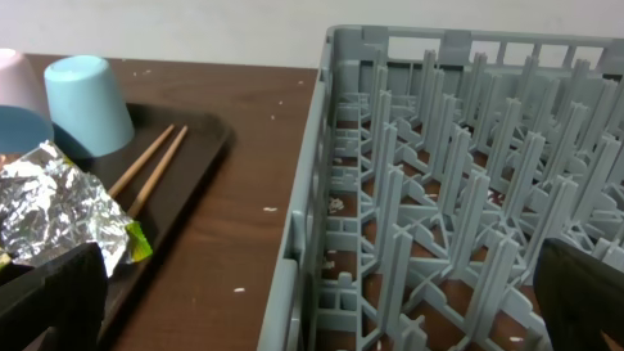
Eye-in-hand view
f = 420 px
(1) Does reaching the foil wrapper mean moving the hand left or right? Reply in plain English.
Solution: Left, I think.
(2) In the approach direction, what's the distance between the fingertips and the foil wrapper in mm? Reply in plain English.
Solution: Approximately 141 mm.
